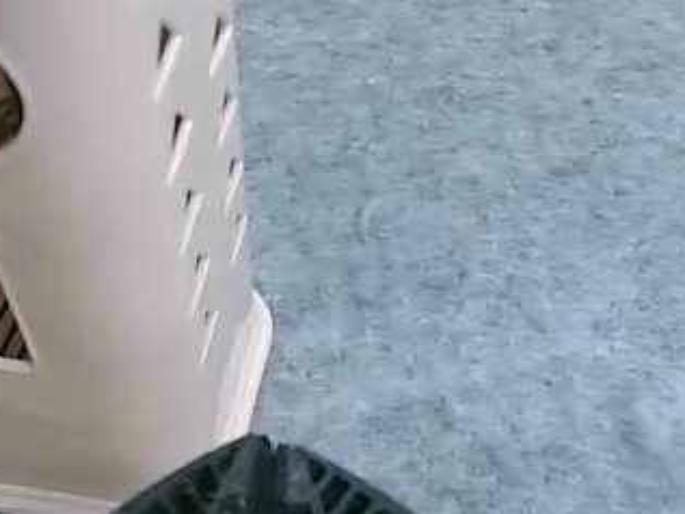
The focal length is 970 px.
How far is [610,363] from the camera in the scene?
238 mm

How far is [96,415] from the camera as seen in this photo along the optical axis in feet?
0.582

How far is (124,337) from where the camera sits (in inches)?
6.34

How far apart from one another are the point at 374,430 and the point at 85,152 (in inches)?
4.55

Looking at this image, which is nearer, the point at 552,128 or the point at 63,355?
the point at 63,355

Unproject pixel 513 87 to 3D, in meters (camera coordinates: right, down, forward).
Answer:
(0.055, -0.054, 0.313)

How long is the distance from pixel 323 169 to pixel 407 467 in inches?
4.01

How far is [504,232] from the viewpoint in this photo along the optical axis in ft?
0.880

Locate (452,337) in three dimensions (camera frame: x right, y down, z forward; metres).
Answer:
(0.028, 0.020, 0.243)

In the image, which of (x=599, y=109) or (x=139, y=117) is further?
(x=599, y=109)

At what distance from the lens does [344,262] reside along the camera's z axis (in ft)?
0.853

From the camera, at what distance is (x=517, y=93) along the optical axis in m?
0.311

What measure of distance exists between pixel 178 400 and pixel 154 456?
0.016 m

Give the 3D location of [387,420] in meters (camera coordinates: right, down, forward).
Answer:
(0.011, 0.038, 0.226)

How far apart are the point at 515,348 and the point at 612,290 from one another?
3.3 centimetres

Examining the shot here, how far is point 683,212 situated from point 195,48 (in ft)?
0.561

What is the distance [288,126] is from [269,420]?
0.107 m

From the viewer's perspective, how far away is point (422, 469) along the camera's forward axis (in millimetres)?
217

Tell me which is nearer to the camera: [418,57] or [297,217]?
[297,217]

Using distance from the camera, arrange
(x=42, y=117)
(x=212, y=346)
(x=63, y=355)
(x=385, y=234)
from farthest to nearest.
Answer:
(x=385, y=234), (x=212, y=346), (x=63, y=355), (x=42, y=117)

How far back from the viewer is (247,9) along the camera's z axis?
343 millimetres

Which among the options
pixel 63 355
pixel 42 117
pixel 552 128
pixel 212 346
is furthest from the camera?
pixel 552 128

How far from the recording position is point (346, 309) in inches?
9.81
